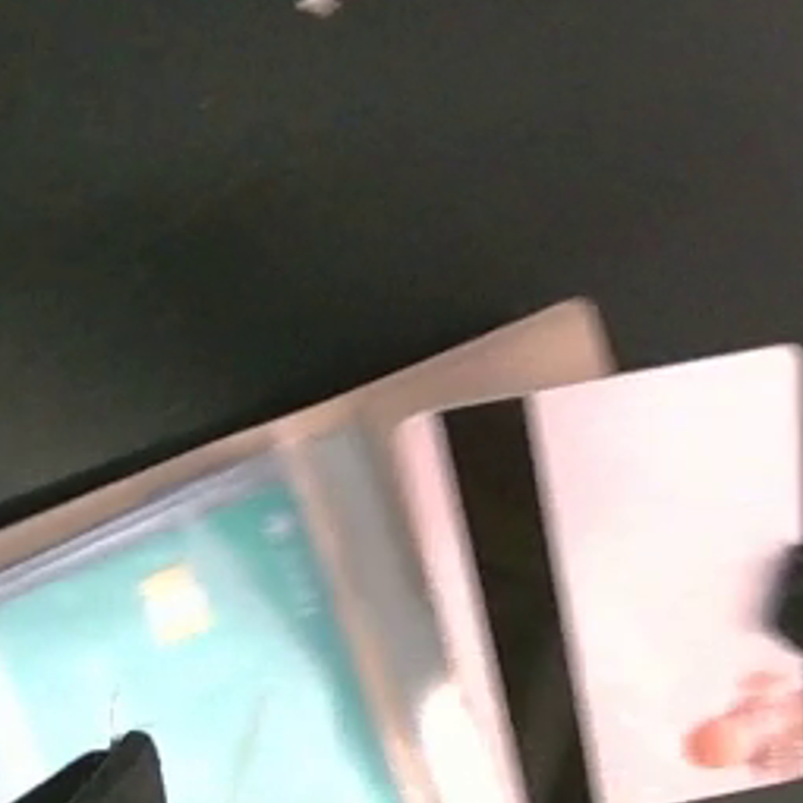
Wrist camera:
[request] Ignore everything else; how wide is the white credit card at [609, 524]?
A: 4.8 cm
B: 2.5 cm
C: 0.7 cm
D: 1.3 cm
[reply] A
[request] Can you tell how far the white credit card at [609, 524] is from the camera?
A: 11.4 cm
B: 16.9 cm
[reply] B
